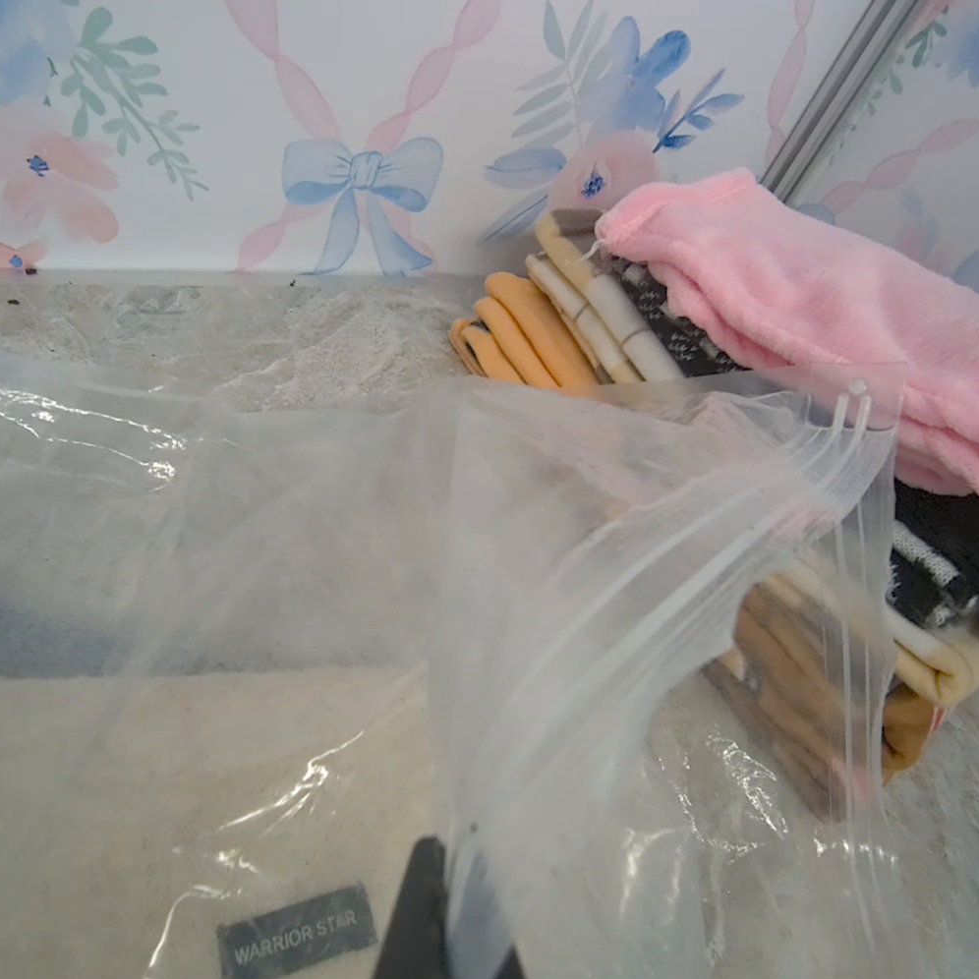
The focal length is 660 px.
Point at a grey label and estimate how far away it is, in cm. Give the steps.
Pixel: (276, 944)
Edge pixels: (221, 962), (371, 915)
Size in pixels = sqrt((371 - 221)**2 + (962 - 915)**2) = 157 px
Physical size ~ 4.7 cm
Depth = focal length * physical size / size in pixels = 660 * 4.7 / 157 = 19.8 cm
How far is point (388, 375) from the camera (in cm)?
51.6
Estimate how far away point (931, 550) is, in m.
0.375
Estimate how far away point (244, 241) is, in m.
0.547
